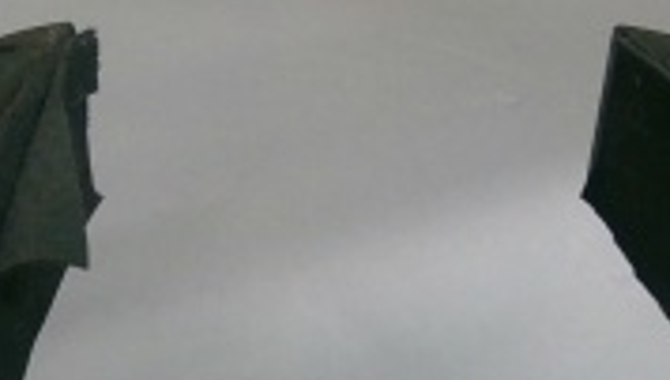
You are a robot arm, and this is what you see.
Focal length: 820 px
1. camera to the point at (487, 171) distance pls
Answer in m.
0.193
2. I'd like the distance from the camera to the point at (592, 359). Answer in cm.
16.4
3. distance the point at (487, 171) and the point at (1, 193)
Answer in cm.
13.0
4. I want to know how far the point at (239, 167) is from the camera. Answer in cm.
18.0
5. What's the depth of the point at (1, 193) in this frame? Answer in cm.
8.3
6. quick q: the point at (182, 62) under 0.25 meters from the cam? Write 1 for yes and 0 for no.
1
